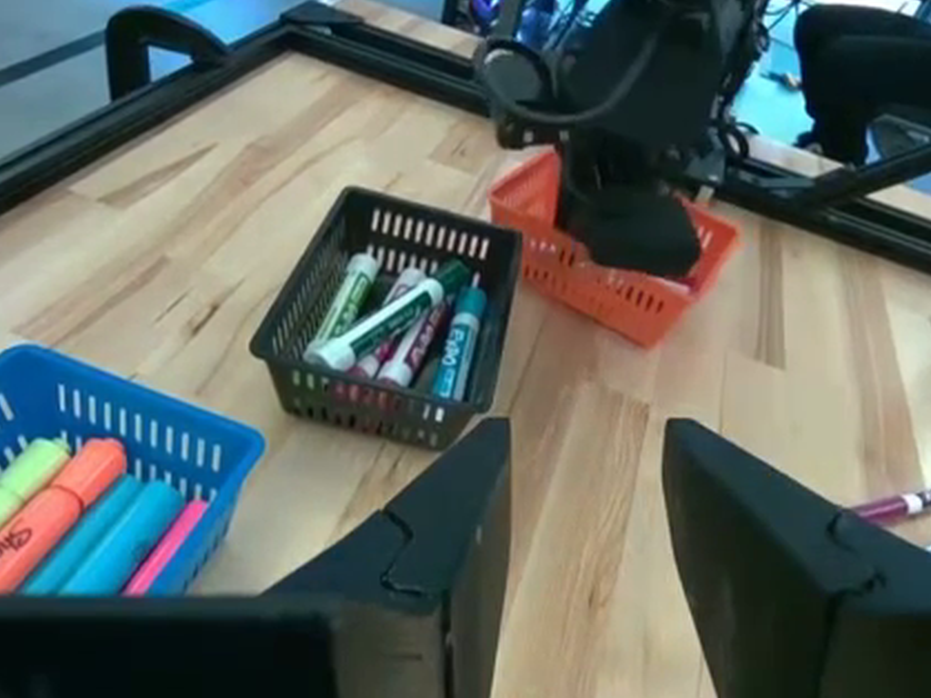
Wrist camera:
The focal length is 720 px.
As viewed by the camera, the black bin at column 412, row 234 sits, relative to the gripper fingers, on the left.
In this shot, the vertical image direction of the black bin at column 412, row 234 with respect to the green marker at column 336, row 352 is up.
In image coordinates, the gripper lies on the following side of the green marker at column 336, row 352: right.
